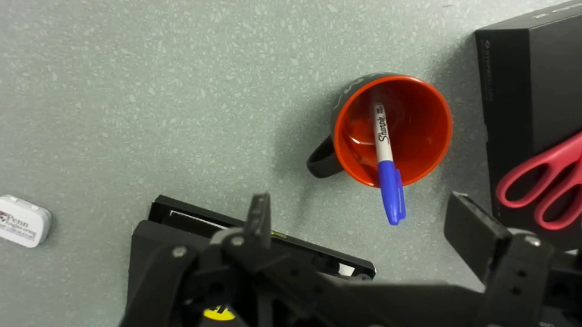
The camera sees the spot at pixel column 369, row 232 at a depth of 39.7 cm.
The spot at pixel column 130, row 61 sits 32.6 cm from the camera.
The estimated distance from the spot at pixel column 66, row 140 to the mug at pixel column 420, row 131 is 35.9 cm.
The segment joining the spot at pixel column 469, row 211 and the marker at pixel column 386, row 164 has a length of 13.4 cm.
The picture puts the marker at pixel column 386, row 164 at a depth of 27.0 cm.
